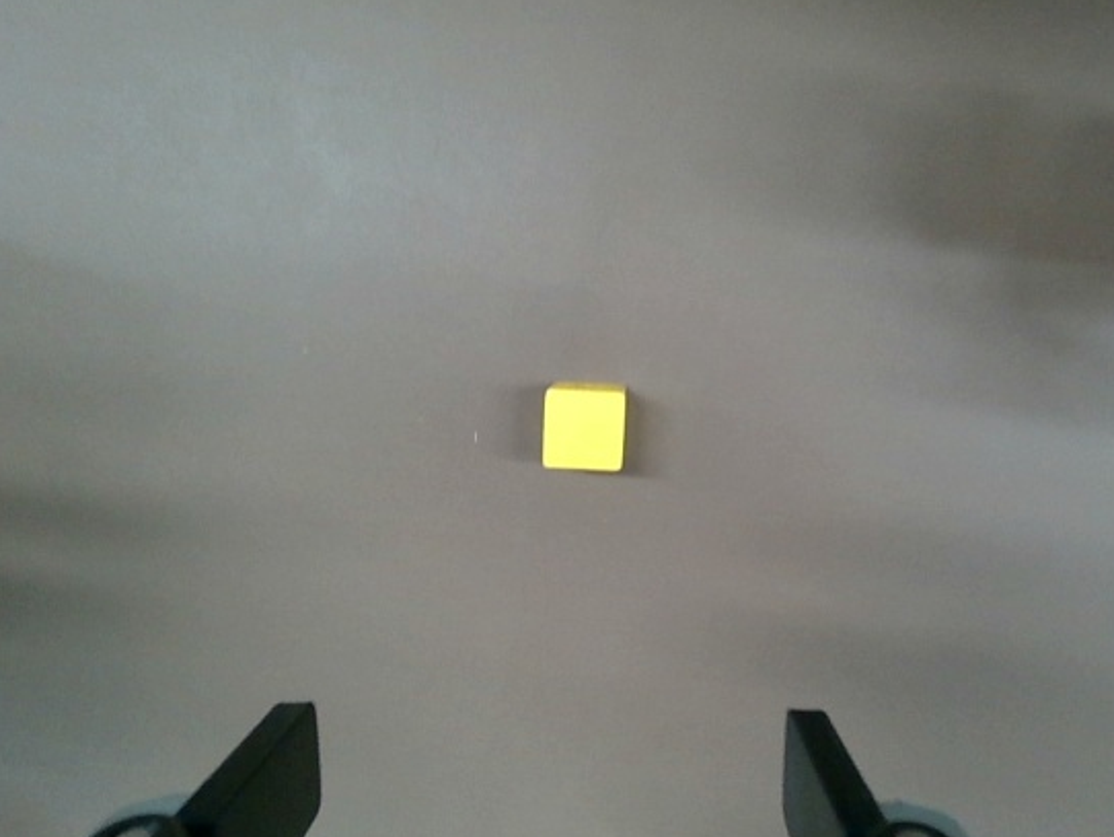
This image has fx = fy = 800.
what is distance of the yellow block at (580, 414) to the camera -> 48.9 cm
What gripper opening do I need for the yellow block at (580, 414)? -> 4.8 cm
